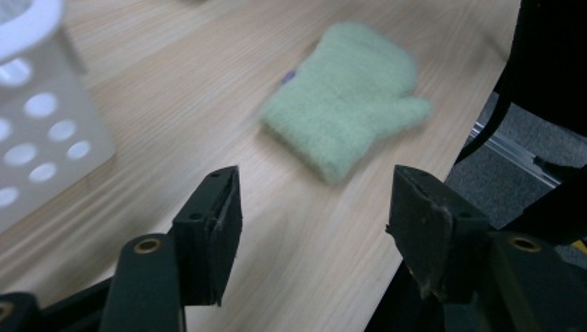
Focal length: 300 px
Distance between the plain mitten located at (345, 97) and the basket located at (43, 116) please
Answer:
Approx. 137 millimetres.
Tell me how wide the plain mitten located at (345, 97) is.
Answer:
Approx. 67 millimetres.
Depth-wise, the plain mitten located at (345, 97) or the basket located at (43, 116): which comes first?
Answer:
The basket.
